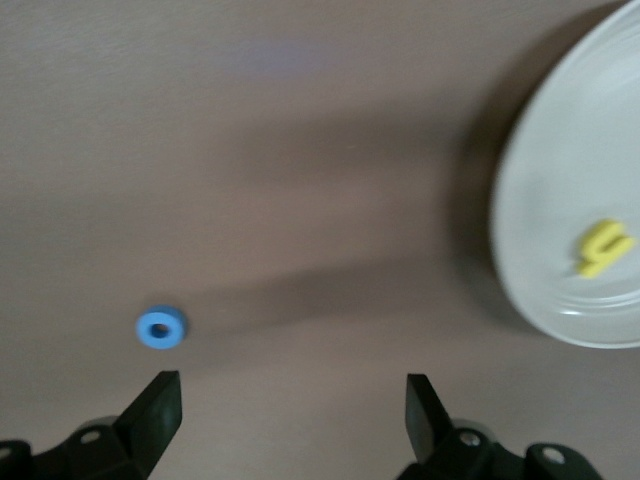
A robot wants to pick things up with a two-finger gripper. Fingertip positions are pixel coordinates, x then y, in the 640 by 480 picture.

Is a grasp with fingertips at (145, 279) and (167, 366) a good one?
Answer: Yes

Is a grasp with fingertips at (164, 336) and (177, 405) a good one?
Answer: No

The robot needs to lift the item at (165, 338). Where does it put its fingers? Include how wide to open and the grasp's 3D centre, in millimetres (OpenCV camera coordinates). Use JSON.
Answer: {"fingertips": [[122, 308], [201, 339]], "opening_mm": 48, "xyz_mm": [-92, 48, 224]}

